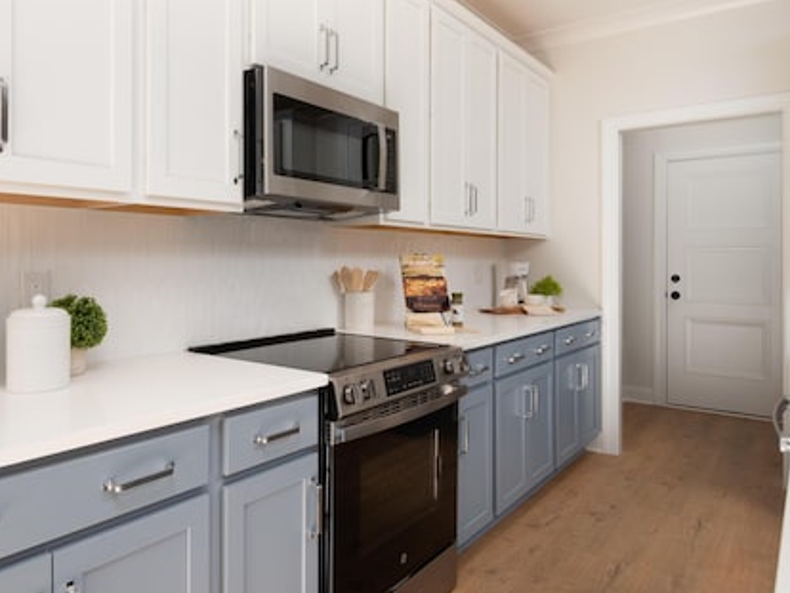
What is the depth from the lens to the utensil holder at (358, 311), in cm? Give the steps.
Edge pixels: (358, 291), (358, 332)
Physical span across the line of sight ≈ 18.4 cm
Apparent span = 332 - 291 = 41 px
Focal length ≈ 620 px
Depth = focal length · physical span / apparent span = 620 · 18.4 / 41 = 278.2 cm
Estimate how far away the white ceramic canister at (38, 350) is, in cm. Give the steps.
Edge pixels: (38, 294), (38, 393)
Physical span across the line of sight ≈ 23.6 cm
Apparent span = 393 - 294 = 99 px
Depth = focal length · physical span / apparent span = 620 · 23.6 / 99 = 147.8 cm
